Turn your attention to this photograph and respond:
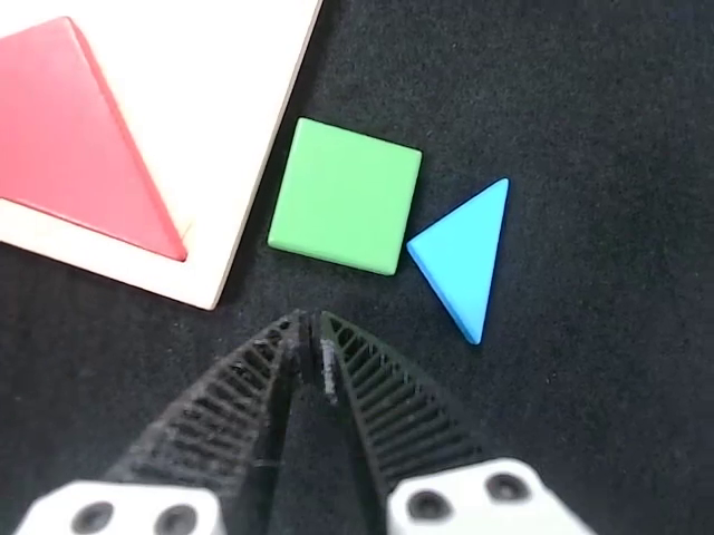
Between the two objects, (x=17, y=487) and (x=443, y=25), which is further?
(x=443, y=25)

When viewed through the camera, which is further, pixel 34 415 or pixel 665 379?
pixel 665 379

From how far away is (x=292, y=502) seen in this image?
0.145m

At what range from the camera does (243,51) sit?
0.485 feet

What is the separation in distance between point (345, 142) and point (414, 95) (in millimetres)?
30

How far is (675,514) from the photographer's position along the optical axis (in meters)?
0.159

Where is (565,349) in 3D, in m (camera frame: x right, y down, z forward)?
(0.067, 0.028, 0.158)

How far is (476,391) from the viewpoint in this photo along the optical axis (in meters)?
0.154

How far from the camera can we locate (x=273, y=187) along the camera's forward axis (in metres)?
0.149

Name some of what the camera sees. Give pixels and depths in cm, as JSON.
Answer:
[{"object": "light blue triangle", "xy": [465, 259], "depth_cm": 14.7}]

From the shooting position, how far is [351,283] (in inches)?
5.93

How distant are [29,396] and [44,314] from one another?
0.022m

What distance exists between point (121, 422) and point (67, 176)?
0.224 ft

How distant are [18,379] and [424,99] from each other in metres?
0.141

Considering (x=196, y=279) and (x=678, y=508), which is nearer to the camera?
(x=196, y=279)

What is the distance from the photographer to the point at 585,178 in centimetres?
16.1

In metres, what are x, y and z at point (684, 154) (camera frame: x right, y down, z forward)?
(0.109, -0.034, 0.165)

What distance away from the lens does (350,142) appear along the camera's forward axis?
0.470 feet
